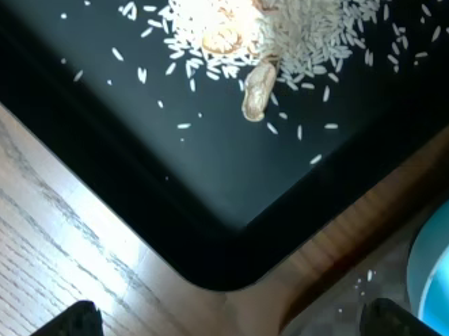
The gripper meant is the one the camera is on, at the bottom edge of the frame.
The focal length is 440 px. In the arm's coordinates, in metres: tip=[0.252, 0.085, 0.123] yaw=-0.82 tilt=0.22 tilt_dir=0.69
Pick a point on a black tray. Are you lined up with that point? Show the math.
Black tray: pixel (223, 198)
Going straight down, the gripper lands at: (223, 174)
Gap right in the image ~ -0.001 m
Gap up in the image ~ -0.013 m
Image right, in the arm's axes = (cos(yaw), sin(yaw)) = (cos(-0.82), sin(-0.82)) = (0.682, -0.731)
Image up, in the arm's axes = (-sin(yaw), cos(yaw)) = (0.731, 0.682)
Move = gap right * image right + gap up * image up = -0.001 * (0.682, -0.731) + (-0.013) * (0.731, 0.682) = (-0.010, -0.008) m
Goal = tip + move = (0.252, 0.085) + (-0.010, -0.008) = (0.242, 0.077) m
Distance to move = sqrt((-0.010)**2 + (-0.008)**2) = 0.013 m
Lined up (within 0.02 m)? 0.013 < 0.02, so yes
